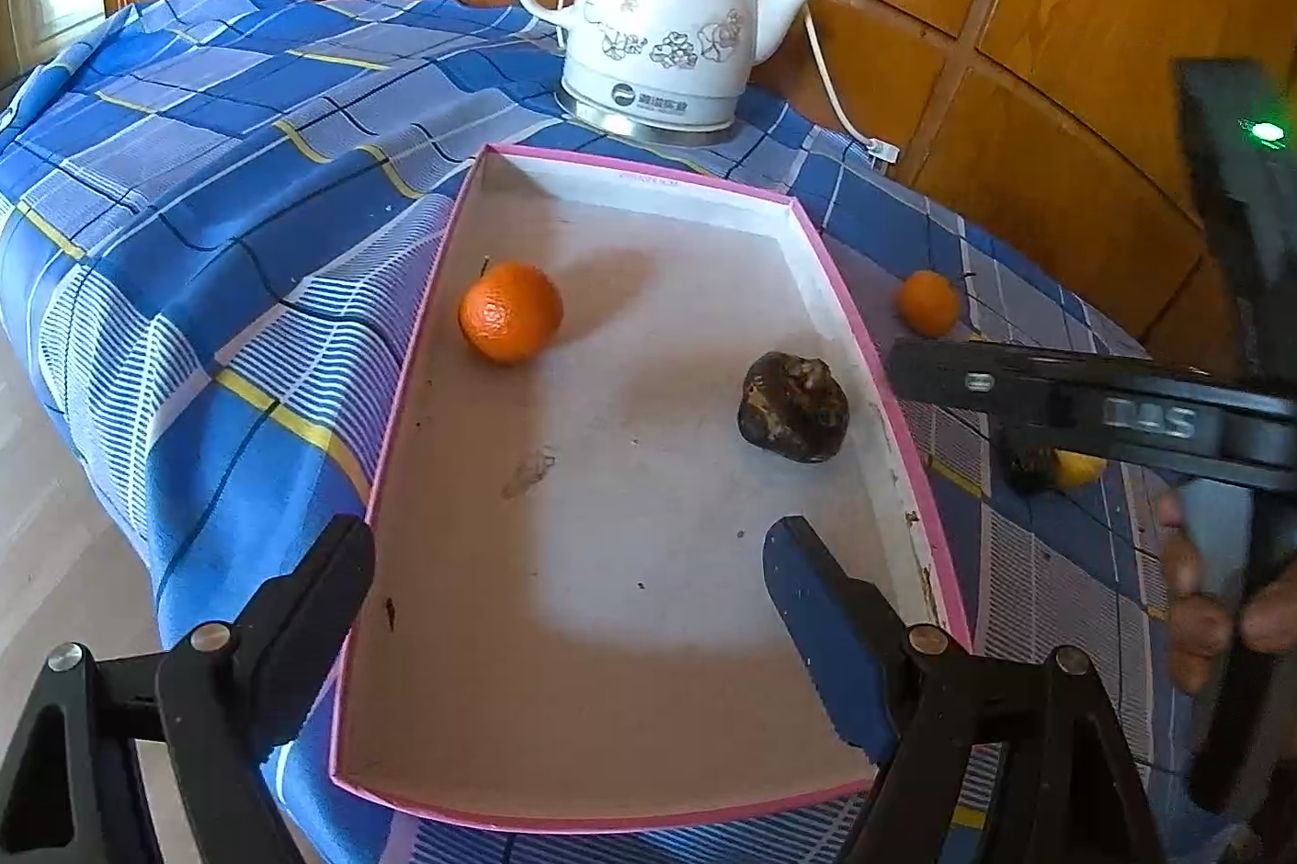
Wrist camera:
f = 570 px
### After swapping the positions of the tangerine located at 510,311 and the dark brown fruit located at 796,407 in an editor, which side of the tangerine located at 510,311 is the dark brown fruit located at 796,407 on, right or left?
Left

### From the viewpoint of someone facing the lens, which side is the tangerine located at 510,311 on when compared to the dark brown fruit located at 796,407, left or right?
Right

